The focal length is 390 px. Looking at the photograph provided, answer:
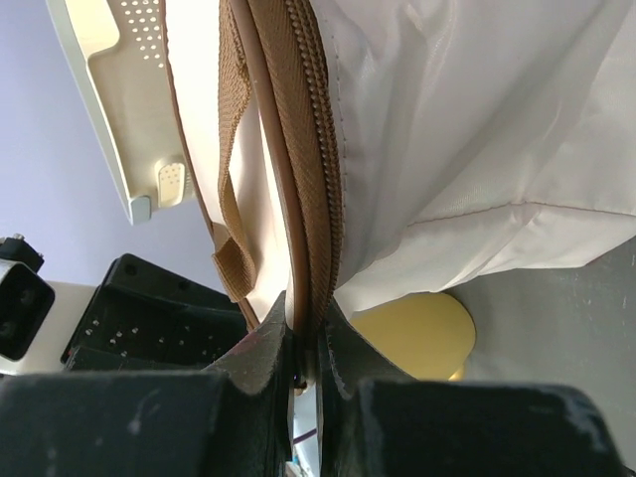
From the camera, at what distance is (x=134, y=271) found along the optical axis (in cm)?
22.8

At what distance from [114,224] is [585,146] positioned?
2.516 feet

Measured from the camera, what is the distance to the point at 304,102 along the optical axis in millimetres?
84

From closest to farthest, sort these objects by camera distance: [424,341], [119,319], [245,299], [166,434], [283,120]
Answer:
1. [166,434]
2. [283,120]
3. [245,299]
4. [119,319]
5. [424,341]

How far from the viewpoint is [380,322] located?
288 millimetres

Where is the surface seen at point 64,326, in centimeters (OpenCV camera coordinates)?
(-14.2, 4.7, 21.5)

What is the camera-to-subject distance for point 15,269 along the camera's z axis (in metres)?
0.20

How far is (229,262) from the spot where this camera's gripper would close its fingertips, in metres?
0.06

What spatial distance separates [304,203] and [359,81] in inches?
1.36

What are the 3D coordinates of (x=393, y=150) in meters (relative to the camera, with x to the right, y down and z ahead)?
(0.022, -0.027, 0.114)

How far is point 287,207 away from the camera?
89mm

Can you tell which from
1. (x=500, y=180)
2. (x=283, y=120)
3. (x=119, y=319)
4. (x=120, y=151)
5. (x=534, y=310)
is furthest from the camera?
(x=120, y=151)

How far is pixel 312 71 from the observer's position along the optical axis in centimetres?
8.4

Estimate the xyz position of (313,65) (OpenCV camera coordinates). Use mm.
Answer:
(-1, -38, 84)

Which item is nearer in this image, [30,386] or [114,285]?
[30,386]

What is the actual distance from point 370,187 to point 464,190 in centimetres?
5.6

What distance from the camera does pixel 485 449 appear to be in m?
0.03

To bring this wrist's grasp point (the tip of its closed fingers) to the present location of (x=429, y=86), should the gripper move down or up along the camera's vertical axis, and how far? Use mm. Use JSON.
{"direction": "up", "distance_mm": 66}

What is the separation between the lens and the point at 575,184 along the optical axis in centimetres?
17.2

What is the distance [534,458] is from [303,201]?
6.8cm

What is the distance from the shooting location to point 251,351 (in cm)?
8.7

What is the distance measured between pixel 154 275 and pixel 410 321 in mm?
181

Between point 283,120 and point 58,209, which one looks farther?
point 58,209

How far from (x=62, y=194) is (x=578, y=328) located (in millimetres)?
789

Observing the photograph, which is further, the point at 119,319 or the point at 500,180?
the point at 119,319

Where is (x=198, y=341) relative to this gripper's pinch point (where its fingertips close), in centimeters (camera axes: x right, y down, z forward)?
(-6.7, 3.8, 7.9)

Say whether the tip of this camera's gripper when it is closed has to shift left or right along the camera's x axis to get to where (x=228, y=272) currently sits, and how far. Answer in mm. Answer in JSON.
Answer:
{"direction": "left", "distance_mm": 40}
